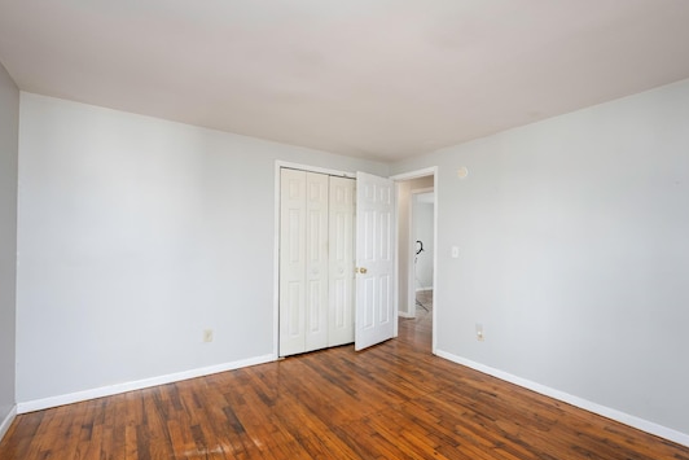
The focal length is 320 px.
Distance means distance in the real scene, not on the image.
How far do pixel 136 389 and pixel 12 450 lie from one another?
0.82m

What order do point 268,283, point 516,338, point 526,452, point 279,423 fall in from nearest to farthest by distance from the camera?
1. point 526,452
2. point 279,423
3. point 516,338
4. point 268,283

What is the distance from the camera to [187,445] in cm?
205

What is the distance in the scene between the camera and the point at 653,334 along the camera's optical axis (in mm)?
1992

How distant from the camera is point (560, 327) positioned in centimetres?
248

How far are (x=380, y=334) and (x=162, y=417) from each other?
2427mm

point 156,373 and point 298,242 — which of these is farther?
point 298,242

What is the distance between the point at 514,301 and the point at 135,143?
369cm

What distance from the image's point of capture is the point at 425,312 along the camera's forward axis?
18.4 ft

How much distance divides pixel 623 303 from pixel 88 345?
4162 mm

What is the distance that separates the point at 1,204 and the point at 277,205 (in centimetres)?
198

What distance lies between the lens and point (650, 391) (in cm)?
197

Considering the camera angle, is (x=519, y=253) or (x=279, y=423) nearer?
(x=279, y=423)

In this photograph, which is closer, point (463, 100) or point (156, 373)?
point (463, 100)

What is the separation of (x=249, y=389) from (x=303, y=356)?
86 centimetres

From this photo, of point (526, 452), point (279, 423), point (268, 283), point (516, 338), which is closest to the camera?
point (526, 452)

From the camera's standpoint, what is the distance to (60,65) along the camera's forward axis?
222 cm

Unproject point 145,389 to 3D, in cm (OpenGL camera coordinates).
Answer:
(-170, -139, -286)

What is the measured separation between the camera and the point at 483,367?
3.05m

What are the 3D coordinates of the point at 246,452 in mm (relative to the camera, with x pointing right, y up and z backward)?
(-585, -1365, -1938)

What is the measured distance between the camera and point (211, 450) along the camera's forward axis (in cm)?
198

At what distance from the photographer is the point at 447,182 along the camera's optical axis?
141 inches

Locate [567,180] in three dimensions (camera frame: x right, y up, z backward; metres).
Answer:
(1.88, 0.41, -2.52)
